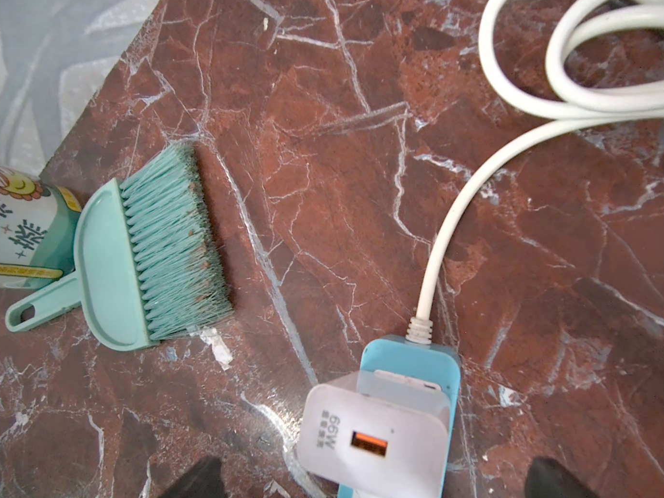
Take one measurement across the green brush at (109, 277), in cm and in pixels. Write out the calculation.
True size ≈ 11.2 cm
Edge pixels: (90, 199), (127, 350)
Apparent size = √((127 − 90)² + (350 − 199)²) = 155 px
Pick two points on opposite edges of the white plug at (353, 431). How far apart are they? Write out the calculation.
True size ≈ 5.0 cm
Edge pixels: (302, 420), (446, 451)
Apparent size = √((446 − 302)² + (451 − 420)²) = 147 px
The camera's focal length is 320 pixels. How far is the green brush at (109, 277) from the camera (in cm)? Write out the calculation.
Distance from the camera = focal length × true size ÷ apparent size = 320 × 11.2 ÷ 155 = 23.1 cm
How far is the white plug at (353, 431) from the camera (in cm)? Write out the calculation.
Distance from the camera = focal length × true size ÷ apparent size = 320 × 5.0 ÷ 147 = 10.9 cm
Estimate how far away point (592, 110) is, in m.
0.153
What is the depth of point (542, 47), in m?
0.185
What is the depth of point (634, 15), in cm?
13.8
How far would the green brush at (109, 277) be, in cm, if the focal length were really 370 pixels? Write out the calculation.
Distance from the camera = focal length × true size ÷ apparent size = 370 × 11.2 ÷ 155 = 26.7 cm
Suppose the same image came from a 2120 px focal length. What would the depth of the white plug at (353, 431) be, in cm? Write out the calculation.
Distance from the camera = focal length × true size ÷ apparent size = 2120 × 5.0 ÷ 147 = 72.1 cm
